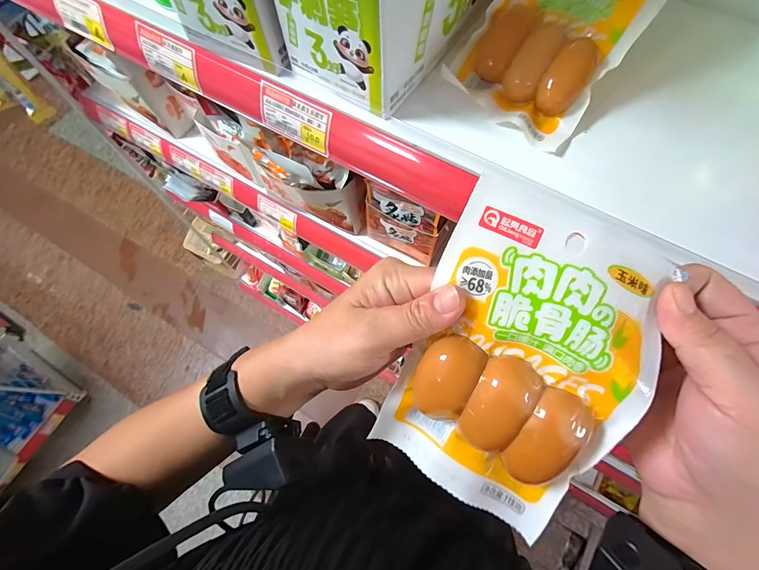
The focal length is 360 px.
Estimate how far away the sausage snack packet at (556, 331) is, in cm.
18.5
